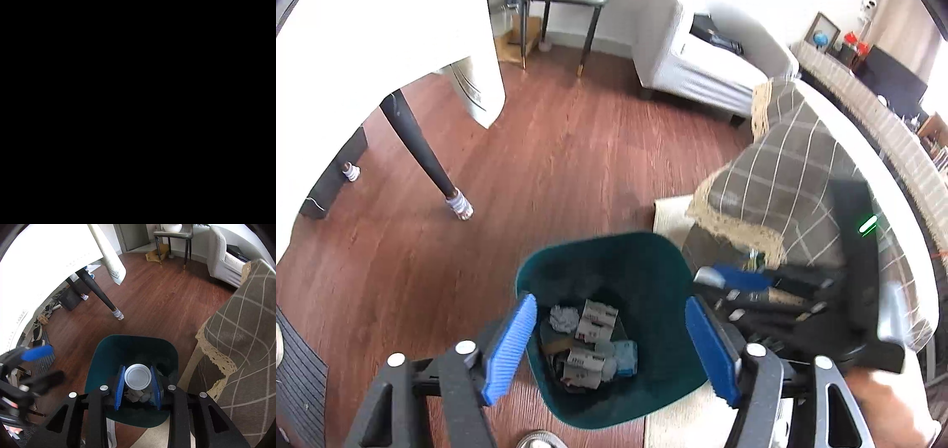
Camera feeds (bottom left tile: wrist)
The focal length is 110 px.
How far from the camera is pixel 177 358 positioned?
227 millimetres

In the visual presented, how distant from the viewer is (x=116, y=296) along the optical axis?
0.816 m

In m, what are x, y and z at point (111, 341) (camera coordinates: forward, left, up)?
(0.309, 0.078, -0.004)

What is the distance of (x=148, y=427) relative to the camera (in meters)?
0.164

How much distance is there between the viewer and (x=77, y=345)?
66.4 centimetres

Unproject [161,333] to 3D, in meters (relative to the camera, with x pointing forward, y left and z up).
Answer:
(0.583, -0.134, 0.035)

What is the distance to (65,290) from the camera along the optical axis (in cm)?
70.4

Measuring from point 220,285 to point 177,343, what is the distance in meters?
0.833

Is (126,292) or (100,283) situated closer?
(126,292)

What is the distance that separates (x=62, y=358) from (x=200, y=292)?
1188mm

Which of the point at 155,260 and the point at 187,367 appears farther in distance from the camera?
the point at 155,260

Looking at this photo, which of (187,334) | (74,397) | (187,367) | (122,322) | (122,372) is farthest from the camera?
(122,322)

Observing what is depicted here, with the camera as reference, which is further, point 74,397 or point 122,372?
point 122,372

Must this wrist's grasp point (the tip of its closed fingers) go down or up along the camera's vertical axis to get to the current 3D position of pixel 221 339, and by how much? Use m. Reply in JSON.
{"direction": "up", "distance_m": 0.037}

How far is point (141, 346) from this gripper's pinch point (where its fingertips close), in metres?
0.203

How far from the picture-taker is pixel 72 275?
69.1 cm

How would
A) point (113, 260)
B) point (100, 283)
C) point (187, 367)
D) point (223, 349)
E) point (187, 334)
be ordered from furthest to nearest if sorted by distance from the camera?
point (100, 283), point (187, 334), point (187, 367), point (113, 260), point (223, 349)

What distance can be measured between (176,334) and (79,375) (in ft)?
2.074

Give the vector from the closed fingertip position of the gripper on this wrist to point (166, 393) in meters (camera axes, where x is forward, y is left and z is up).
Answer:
(-0.053, -0.022, -0.007)

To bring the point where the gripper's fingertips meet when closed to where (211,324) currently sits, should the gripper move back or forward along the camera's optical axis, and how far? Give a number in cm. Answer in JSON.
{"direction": "forward", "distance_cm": 3.2}

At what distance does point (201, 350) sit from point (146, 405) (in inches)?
14.60

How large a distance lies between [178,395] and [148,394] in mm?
403

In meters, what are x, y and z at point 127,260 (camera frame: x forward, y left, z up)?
(1.229, 0.153, 1.165)

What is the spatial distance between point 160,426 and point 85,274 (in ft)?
2.548

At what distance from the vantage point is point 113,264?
1.046ft

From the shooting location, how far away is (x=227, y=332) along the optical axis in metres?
0.116

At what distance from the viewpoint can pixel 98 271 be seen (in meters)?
1.239
